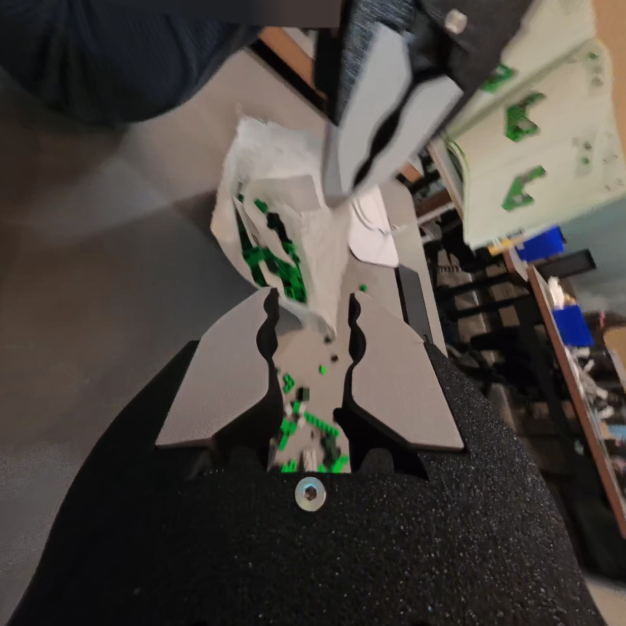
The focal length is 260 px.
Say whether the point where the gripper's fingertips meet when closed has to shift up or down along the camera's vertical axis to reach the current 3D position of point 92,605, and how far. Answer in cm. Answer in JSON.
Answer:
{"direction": "down", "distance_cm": 5.2}

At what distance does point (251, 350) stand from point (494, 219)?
44.7 centimetres

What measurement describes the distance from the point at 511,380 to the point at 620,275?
7.476 feet

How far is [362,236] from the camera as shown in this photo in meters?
0.482

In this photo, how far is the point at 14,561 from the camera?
0.142 m

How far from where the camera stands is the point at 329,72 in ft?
0.437

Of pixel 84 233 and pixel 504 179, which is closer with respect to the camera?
pixel 84 233

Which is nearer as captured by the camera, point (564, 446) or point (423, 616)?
point (423, 616)

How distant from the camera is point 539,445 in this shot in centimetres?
297.8

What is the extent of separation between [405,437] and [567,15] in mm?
513

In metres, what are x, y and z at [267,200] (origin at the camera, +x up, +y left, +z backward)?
(0.096, 0.038, -0.222)

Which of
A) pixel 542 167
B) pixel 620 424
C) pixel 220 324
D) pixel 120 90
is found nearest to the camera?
pixel 220 324

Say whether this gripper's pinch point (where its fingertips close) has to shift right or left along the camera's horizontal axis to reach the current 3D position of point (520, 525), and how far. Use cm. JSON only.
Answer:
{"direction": "right", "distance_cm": 3.8}

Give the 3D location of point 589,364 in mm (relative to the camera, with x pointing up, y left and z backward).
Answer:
(-296, -1594, -1515)

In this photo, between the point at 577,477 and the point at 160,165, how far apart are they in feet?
6.127

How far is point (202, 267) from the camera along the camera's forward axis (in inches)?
10.23

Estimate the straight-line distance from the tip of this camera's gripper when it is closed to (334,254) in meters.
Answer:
0.065

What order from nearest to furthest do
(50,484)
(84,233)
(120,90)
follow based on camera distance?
(50,484) < (120,90) < (84,233)

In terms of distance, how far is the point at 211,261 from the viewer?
0.883 feet

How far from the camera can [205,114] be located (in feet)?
1.028

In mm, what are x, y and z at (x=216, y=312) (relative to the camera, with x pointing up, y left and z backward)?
(0, 95, -258)

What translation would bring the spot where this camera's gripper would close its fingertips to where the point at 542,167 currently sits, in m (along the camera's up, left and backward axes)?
(0.186, -0.309, -0.210)

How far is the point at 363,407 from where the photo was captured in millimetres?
70

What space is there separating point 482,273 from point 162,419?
430.4 cm

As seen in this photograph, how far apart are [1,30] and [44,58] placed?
17 mm

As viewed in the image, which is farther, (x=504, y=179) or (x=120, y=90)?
(x=504, y=179)

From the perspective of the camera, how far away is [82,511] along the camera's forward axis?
5.0cm
